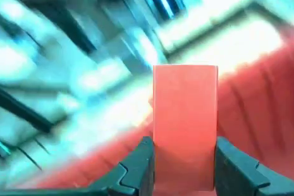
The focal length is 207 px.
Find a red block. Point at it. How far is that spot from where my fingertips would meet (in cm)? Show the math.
Where the fingertips would meet: at (186, 148), depth ~ 10.9 cm
Red block: at (186, 126), depth ~ 9.6 cm
Ahead = object depth - fingertip depth = 9.6 - 10.9 = -1.3 cm
Right of the fingertips ~ -0.1 cm
Down from the fingertips ~ -1.3 cm
Total distance = sqrt(ahead**2 + right**2 + down**2) = sqrt((-1.3)**2 + (-0.1)**2 + (-1.3)**2) = 1.8 cm
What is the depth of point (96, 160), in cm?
22.5
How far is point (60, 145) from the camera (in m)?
0.622
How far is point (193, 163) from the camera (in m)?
0.096
